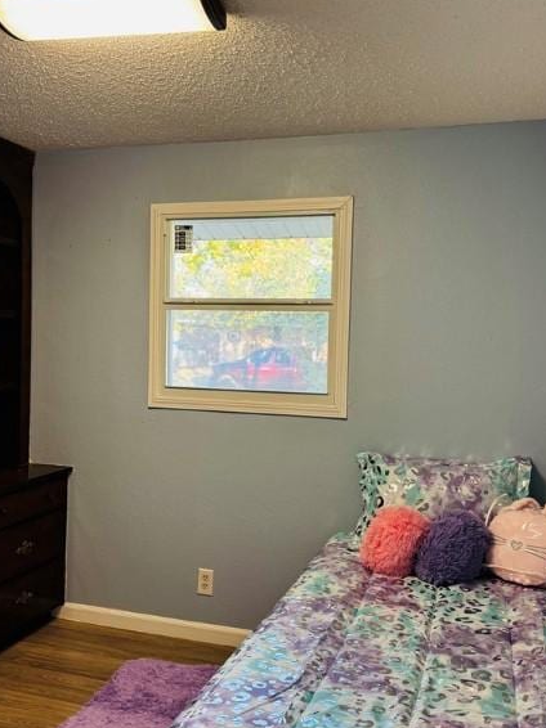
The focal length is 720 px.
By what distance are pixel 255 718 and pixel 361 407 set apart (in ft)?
5.74

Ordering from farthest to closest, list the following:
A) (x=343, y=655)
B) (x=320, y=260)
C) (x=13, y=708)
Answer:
(x=320, y=260) → (x=13, y=708) → (x=343, y=655)

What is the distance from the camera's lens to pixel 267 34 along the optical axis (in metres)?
2.20

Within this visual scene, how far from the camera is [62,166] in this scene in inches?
146

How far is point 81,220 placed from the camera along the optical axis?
3.70 m

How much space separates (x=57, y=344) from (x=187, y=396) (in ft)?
2.59

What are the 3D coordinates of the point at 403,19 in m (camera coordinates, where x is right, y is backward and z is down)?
(0.38, -2.08, -1.00)

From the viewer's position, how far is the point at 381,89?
266 cm

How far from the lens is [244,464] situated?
11.3ft

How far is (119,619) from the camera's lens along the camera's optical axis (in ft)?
12.1

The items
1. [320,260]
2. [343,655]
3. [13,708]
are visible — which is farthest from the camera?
[320,260]

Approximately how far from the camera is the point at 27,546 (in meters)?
3.44

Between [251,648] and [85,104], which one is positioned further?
[85,104]

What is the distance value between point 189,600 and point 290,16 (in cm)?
269

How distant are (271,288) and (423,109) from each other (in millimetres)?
1065

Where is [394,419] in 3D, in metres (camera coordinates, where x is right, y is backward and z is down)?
(0.55, -3.23, 0.25)

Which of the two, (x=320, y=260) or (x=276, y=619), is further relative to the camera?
(x=320, y=260)

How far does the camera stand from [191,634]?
3553mm

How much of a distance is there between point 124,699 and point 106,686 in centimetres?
15

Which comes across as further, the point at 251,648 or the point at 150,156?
the point at 150,156

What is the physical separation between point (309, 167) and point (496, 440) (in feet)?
4.90

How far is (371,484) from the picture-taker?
123 inches

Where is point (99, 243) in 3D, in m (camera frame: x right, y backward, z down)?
(-0.89, -3.67, -0.62)
